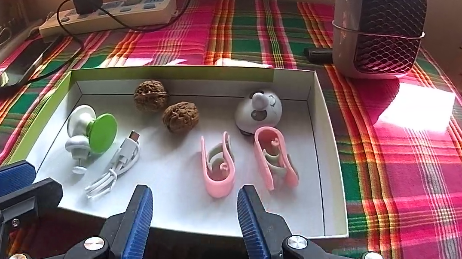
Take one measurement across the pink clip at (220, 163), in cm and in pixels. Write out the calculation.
True span ≈ 2.1 cm
Endpoints: (202, 167), (233, 162)
Apparent span = √((233 - 202)² + (167 - 162)²) = 31 px
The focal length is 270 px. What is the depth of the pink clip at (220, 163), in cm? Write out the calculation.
Distance = focal length · true span / apparent span = 270 · 2.1 / 31 = 18.3 cm
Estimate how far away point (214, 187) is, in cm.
17.0
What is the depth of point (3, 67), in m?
0.381
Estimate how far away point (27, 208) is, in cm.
11.2
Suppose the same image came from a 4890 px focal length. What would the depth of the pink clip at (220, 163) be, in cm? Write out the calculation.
Distance = focal length · true span / apparent span = 4890 · 2.1 / 31 = 331.3 cm
